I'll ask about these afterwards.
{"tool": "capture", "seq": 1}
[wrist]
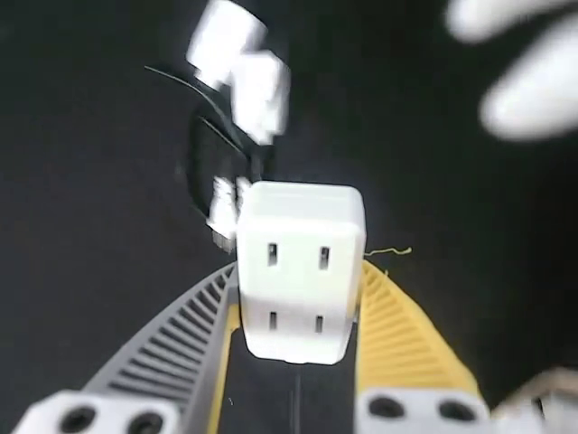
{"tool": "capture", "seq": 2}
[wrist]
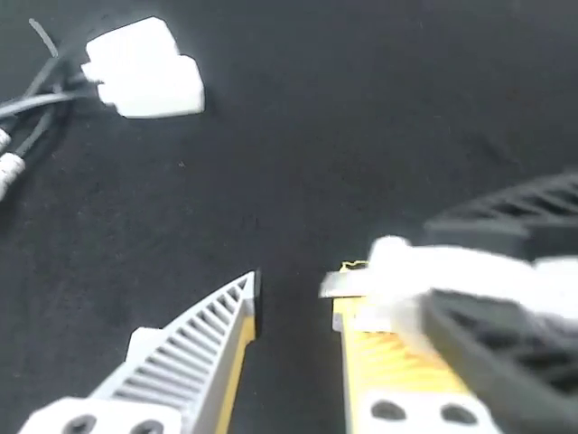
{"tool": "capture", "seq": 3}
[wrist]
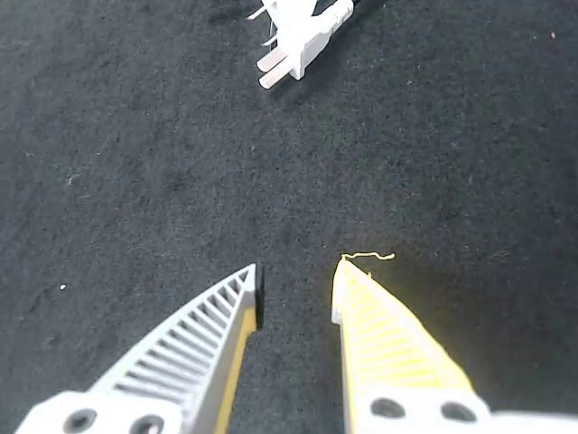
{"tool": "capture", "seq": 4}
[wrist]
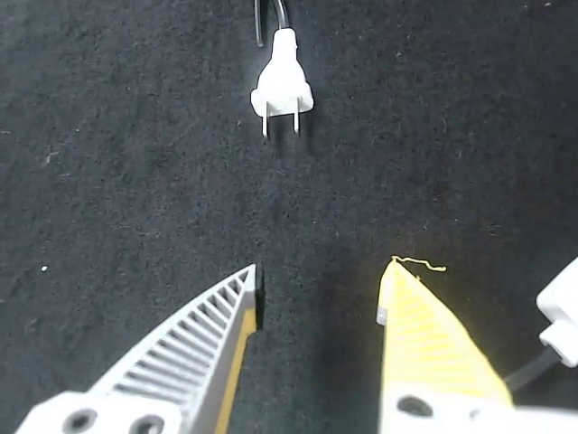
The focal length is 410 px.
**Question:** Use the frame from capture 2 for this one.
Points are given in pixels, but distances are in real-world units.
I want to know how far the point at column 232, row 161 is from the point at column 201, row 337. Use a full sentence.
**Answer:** The distance separating the point at column 232, row 161 and the point at column 201, row 337 is roughly 166 millimetres.

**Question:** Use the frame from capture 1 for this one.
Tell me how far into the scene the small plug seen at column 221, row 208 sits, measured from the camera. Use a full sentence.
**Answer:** From where the picture was taken, the small plug seen at column 221, row 208 is about 308 millimetres away.

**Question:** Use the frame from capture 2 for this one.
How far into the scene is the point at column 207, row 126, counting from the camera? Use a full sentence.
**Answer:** The camera sees the point at column 207, row 126 at a depth of 262 millimetres.

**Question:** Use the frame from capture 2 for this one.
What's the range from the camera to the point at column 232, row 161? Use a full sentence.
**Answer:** The point at column 232, row 161 is at a depth of 251 millimetres.

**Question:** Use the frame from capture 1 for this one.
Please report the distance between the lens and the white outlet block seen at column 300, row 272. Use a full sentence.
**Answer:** Along the camera's viewing axis, the white outlet block seen at column 300, row 272 is 111 millimetres out.

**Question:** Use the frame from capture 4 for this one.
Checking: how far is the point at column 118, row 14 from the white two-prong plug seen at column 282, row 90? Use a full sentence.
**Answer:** The estimated distance from the white two-prong plug seen at column 282, row 90 to the point at column 118, row 14 is 101 millimetres.

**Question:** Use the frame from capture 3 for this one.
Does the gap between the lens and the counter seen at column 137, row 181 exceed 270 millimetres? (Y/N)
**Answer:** N

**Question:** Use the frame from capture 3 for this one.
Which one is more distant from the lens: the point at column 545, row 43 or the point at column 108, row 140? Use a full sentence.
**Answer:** Between the point at column 545, row 43 and the point at column 108, row 140, the object deeper in the scene is the point at column 108, row 140.

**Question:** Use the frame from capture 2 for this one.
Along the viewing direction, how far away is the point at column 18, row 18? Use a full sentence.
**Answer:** The depth of the point at column 18, row 18 is 293 millimetres.

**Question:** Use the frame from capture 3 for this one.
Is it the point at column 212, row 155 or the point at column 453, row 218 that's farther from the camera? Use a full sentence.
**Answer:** Of the point at column 212, row 155 and the point at column 453, row 218, the more distant from the viewpoint is the point at column 212, row 155.

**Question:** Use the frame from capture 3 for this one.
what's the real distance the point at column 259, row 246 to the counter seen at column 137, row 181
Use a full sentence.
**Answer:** The straight-line distance between the point at column 259, row 246 and the counter seen at column 137, row 181 is 66 millimetres.

